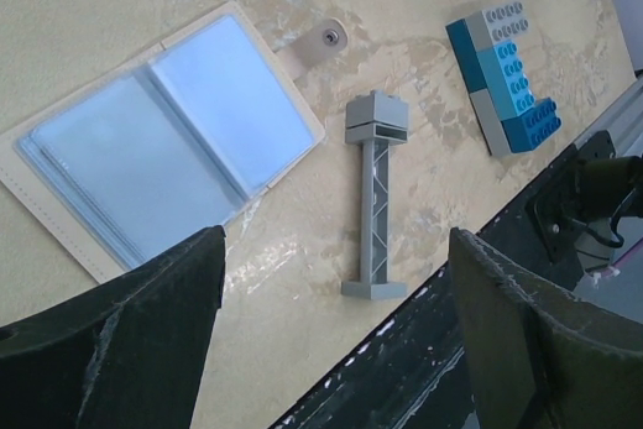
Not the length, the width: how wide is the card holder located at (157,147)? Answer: 0.101 meters
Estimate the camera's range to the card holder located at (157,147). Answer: 0.250 meters
